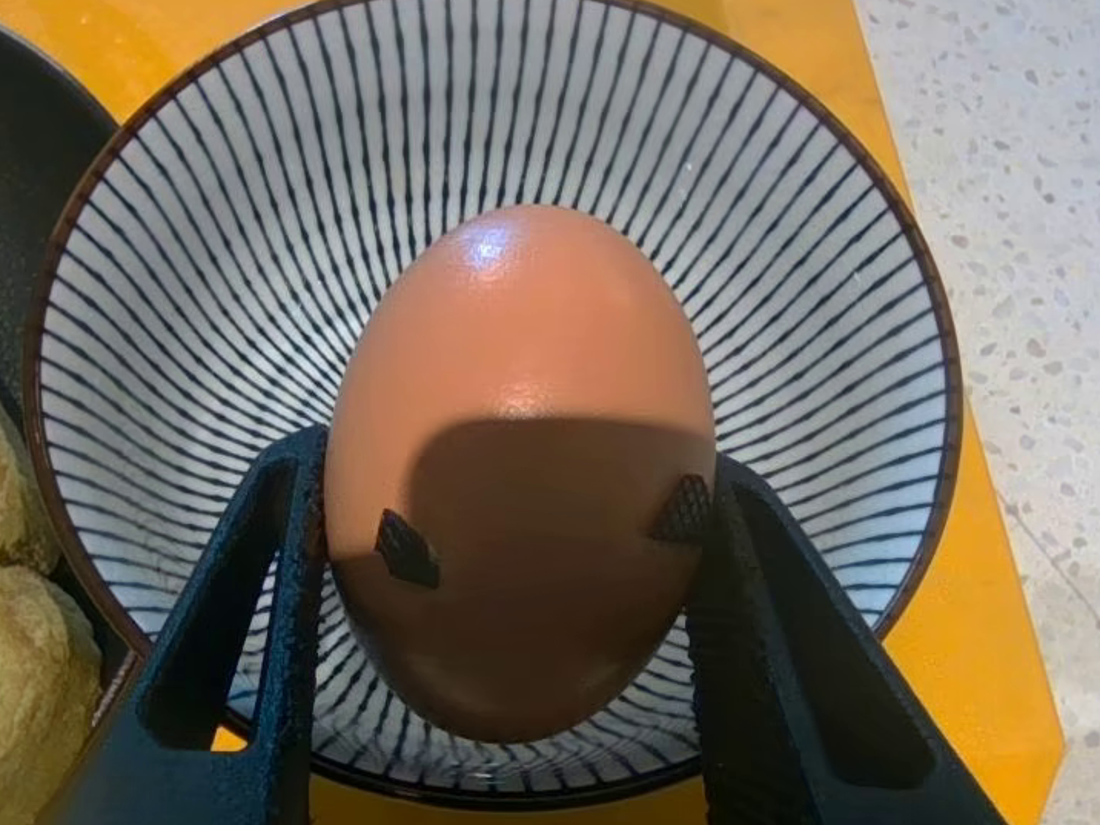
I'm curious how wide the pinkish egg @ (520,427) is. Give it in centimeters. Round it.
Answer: ~4 centimeters
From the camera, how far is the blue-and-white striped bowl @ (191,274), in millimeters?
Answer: ~149 millimeters
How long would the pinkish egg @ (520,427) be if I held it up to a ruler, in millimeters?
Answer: ~60 millimeters
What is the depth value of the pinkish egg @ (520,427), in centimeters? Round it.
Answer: ~9 centimeters
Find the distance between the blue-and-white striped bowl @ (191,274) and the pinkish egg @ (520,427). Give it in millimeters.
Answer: ~75 millimeters
